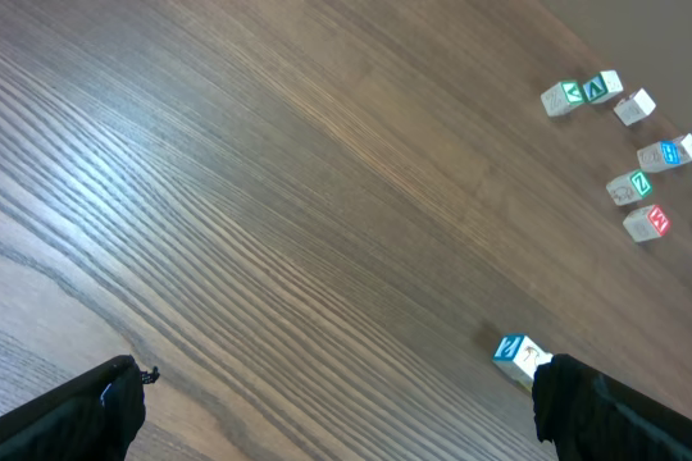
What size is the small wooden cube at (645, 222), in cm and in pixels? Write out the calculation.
True size ≈ 3.9 cm
Edges: (639, 209), (654, 239)
Apparent size = √((654 − 639)² + (239 − 209)²) = 34 px
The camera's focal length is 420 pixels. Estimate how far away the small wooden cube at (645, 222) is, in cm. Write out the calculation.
Depth = focal length × true size / apparent size = 420 × 3.9 / 34 = 48.2 cm
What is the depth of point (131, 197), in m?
0.316
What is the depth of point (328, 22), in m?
0.425
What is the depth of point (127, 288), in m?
0.300
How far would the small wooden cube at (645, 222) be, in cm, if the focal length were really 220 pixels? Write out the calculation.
Depth = focal length × true size / apparent size = 220 × 3.9 / 34 = 25.2 cm
